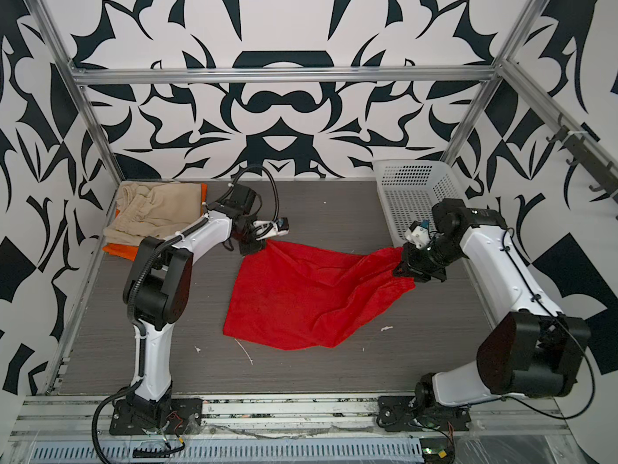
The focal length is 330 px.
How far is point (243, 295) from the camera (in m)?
0.92
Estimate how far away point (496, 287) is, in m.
0.51
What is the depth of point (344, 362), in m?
0.84
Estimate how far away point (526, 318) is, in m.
0.45
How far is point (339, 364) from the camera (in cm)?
83.1
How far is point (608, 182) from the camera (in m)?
0.61
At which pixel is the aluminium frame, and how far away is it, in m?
(614, 175), 0.618 m
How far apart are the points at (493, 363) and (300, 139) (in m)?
0.86
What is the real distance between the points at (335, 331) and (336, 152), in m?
0.65
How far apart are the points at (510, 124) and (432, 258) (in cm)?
52.1
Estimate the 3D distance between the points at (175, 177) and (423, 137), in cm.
91.2
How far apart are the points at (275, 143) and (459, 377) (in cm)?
85.3
